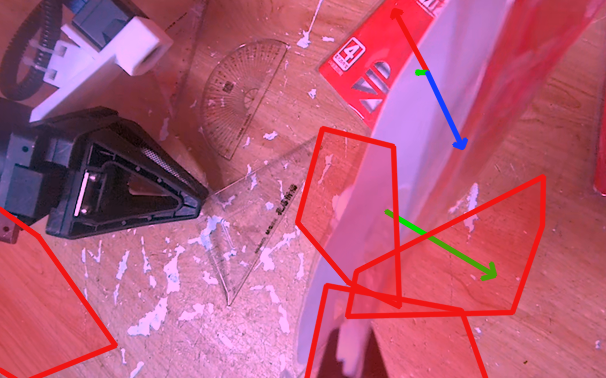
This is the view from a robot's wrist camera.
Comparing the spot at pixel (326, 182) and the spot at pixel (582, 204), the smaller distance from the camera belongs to the spot at pixel (582, 204).
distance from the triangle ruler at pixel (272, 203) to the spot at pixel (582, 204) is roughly 20 cm
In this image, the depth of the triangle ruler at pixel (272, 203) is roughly 30 cm.
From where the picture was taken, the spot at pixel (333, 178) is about 28 cm away.
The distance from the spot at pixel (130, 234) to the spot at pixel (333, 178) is 18 cm.
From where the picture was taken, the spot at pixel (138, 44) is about 24 cm away.
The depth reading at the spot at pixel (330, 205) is 28 cm.
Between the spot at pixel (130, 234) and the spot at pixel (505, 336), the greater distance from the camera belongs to the spot at pixel (130, 234).
